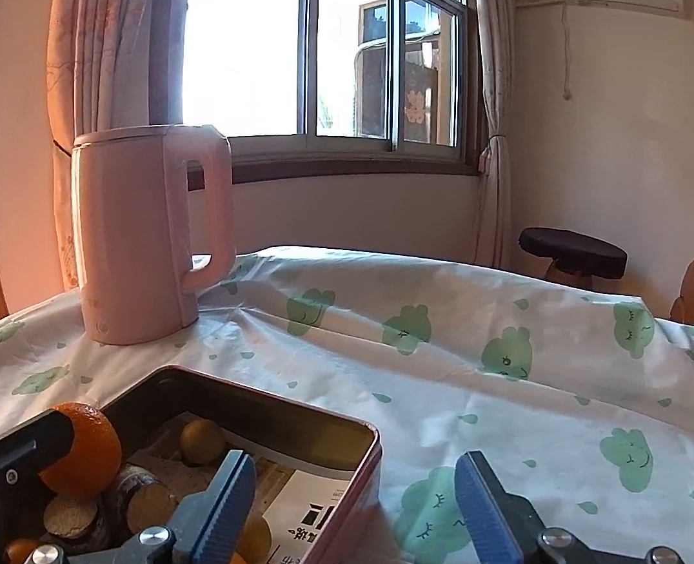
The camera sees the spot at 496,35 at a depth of 181.2 centimeters.
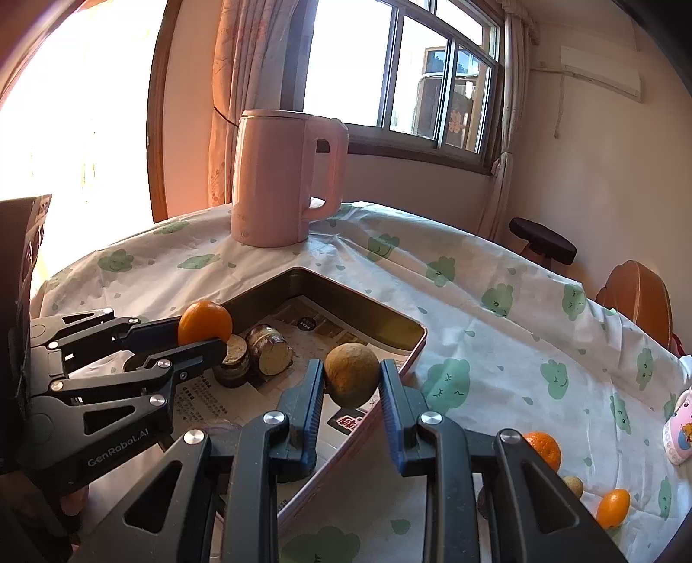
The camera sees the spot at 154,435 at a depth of 7.5 centimeters.
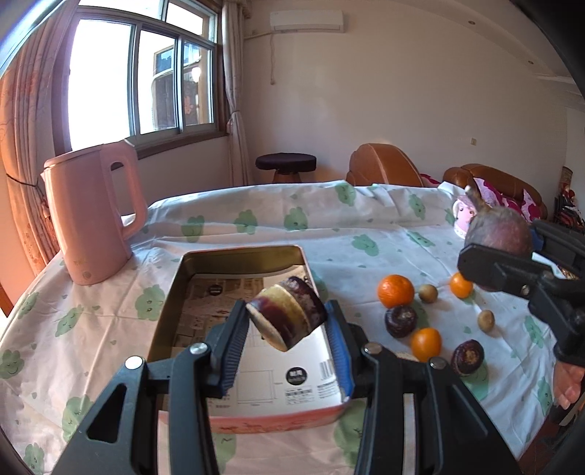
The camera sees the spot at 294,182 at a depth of 215.6 centimeters.
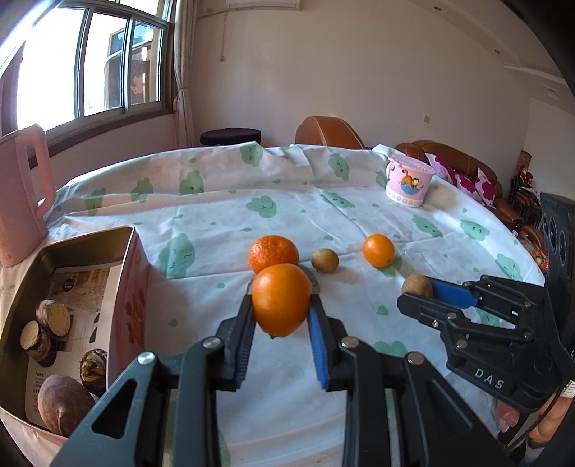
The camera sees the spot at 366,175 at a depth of 43.6 centimeters.
